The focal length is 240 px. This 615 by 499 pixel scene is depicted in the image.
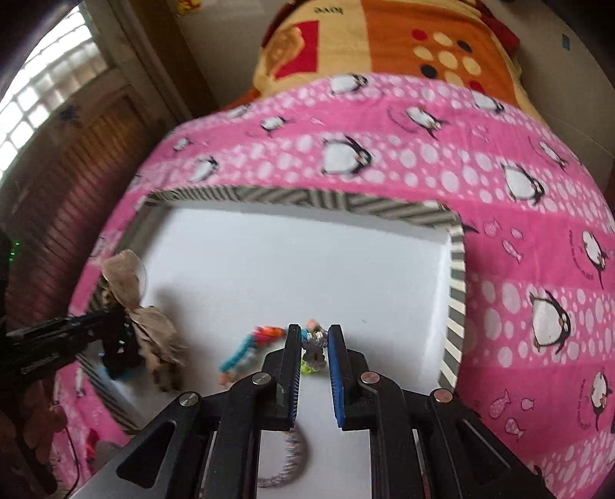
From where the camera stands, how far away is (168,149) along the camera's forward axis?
0.336 meters

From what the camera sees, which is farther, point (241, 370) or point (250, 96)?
point (250, 96)

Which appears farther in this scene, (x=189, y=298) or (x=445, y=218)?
(x=189, y=298)

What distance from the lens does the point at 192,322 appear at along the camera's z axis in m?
0.175

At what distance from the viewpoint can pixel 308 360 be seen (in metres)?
0.124

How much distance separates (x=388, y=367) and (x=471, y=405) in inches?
2.54

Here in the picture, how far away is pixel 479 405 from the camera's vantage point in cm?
10.4

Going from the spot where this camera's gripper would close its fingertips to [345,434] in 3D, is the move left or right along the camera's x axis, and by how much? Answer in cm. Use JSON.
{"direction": "right", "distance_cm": 2.0}

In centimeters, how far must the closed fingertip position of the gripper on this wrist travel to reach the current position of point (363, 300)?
4.5

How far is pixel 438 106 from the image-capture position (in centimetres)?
20.0

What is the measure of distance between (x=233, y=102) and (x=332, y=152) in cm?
59.6

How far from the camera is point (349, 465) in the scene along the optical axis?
106mm

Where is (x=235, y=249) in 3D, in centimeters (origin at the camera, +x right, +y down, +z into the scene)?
(-6.4, -2.0, 19.9)

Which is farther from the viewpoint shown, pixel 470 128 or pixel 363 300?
pixel 470 128

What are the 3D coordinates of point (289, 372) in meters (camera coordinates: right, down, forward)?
(-0.007, 0.037, 0.082)

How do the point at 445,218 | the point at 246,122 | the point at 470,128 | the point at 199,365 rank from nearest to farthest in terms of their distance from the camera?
1. the point at 445,218
2. the point at 199,365
3. the point at 470,128
4. the point at 246,122

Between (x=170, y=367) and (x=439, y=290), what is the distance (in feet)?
0.647

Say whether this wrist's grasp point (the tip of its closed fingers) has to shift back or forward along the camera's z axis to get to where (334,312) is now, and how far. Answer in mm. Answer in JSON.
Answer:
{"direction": "forward", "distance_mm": 25}

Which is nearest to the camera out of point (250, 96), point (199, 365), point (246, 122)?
point (199, 365)

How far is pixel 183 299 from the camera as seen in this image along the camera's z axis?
0.188 m

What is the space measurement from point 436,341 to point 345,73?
1.138 ft

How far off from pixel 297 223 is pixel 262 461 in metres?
0.183

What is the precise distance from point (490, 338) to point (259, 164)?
0.274 metres

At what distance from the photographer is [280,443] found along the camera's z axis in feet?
0.395

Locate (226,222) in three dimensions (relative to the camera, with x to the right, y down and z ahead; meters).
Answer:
(-0.081, -0.048, 0.218)

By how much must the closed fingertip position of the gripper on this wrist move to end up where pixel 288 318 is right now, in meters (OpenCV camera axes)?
(-0.016, -0.005, 0.030)

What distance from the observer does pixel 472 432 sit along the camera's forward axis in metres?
0.047
